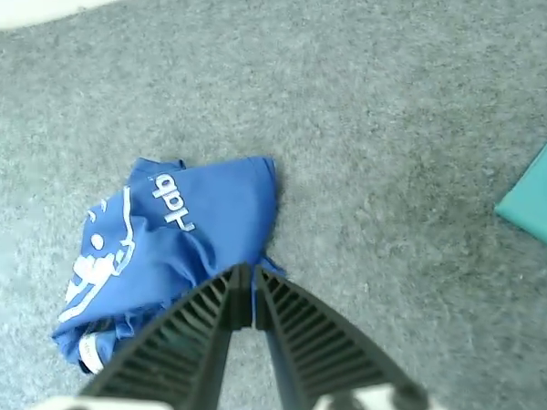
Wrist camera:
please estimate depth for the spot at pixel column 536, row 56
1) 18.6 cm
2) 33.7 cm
2
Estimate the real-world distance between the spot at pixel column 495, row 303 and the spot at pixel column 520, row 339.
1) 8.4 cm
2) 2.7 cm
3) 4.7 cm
2
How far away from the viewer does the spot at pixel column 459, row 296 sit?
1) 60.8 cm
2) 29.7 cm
2
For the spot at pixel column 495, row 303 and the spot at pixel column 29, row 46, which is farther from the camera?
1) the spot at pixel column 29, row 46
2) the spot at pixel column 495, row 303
1
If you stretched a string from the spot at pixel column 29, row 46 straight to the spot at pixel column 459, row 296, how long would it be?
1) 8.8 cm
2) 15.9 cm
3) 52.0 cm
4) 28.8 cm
3
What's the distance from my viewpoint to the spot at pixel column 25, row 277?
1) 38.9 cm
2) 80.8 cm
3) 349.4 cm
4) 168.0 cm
1
